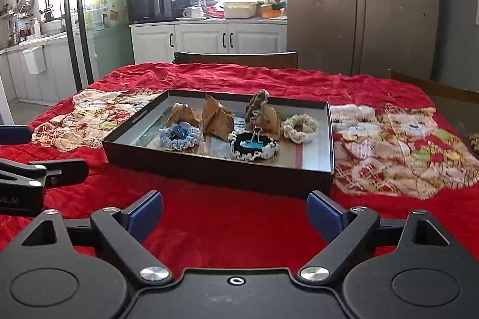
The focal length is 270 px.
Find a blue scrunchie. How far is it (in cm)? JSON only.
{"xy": [181, 136], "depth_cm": 42.7}
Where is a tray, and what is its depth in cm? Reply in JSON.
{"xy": [210, 164], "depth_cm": 33.0}
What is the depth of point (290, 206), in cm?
30.4
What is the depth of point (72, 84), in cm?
237.8
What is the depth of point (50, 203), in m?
0.298
